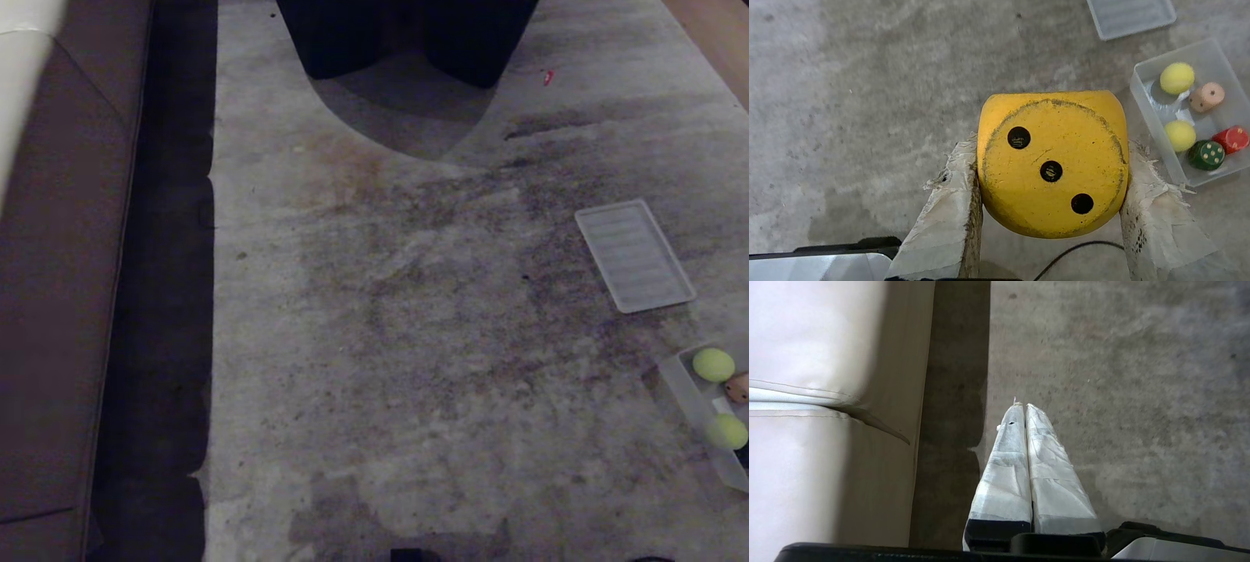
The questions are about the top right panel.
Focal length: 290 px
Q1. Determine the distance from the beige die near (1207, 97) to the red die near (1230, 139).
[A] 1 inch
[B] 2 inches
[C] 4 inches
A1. [C] 4 inches

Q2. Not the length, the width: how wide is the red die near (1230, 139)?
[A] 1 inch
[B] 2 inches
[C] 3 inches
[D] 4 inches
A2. [B] 2 inches

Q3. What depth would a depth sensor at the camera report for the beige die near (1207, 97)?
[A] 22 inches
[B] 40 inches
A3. [A] 22 inches

